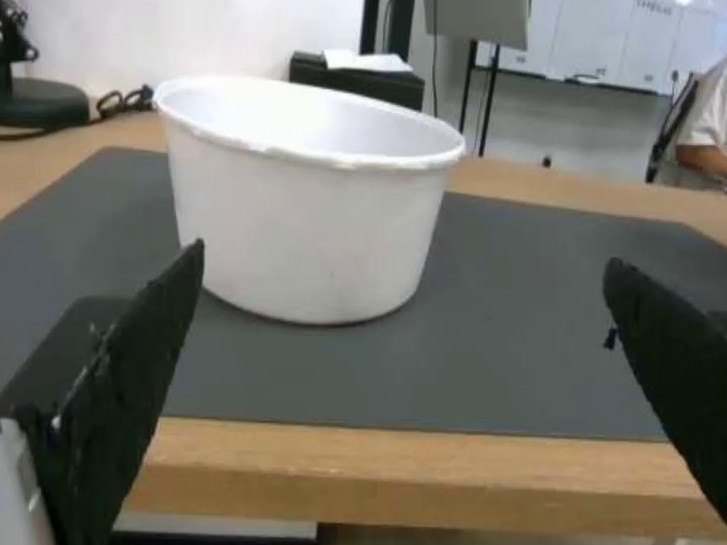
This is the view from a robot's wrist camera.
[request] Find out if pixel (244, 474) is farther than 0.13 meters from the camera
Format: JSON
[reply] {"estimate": true}
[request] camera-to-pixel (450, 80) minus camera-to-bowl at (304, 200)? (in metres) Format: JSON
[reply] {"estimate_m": 2.59}
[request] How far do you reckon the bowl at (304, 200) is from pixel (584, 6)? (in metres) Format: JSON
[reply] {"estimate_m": 2.95}
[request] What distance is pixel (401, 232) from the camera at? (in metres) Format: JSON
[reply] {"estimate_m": 0.33}
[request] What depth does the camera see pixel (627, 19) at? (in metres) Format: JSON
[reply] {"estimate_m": 2.74}
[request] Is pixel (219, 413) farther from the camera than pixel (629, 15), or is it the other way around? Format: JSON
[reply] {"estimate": "pixel (629, 15)"}
